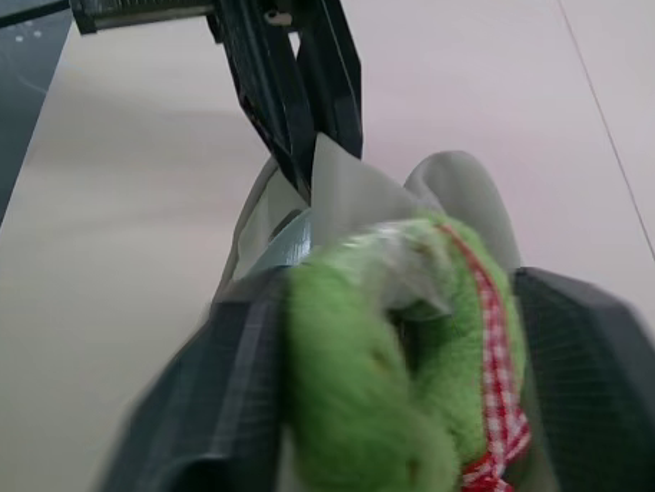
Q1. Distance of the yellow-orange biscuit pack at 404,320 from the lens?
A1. Not in frame

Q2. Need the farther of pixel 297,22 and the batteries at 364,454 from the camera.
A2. No batteries visible

Q3. Give me the depth of pixel 532,293.
A3. Approximately 8.1 cm

Q4. Depth reading at pixel 551,16?
A4. Approximately 49.2 cm

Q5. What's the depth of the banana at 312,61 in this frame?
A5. Not visible

